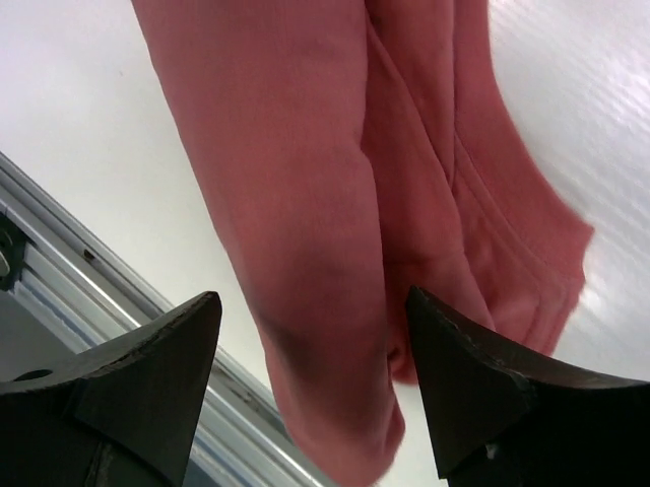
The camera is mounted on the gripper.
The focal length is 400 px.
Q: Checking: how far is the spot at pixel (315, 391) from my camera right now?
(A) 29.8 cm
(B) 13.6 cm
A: (B)
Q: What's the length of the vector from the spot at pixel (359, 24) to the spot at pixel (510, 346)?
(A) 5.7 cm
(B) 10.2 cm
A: (B)
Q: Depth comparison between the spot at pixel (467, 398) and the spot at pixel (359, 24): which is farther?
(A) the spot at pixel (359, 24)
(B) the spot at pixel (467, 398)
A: (A)
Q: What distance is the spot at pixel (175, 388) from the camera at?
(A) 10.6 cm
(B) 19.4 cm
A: (A)
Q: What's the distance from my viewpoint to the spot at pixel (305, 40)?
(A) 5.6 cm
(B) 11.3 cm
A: (B)
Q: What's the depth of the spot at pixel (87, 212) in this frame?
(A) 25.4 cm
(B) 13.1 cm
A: (A)
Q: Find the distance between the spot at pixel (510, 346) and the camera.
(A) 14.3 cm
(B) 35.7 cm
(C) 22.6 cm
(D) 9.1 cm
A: (D)
